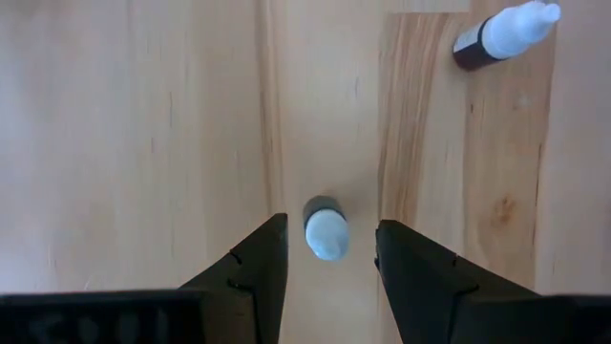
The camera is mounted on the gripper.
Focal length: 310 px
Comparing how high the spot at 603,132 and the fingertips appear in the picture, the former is higher.
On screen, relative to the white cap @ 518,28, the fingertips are lower.
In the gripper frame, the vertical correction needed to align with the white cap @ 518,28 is 67 mm up.
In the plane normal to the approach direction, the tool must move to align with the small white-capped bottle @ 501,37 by 63 mm right and 65 mm up.
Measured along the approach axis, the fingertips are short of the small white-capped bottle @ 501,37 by 31 mm.
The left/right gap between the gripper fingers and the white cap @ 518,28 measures 66 mm right.
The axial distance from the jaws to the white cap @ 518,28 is 26 mm.
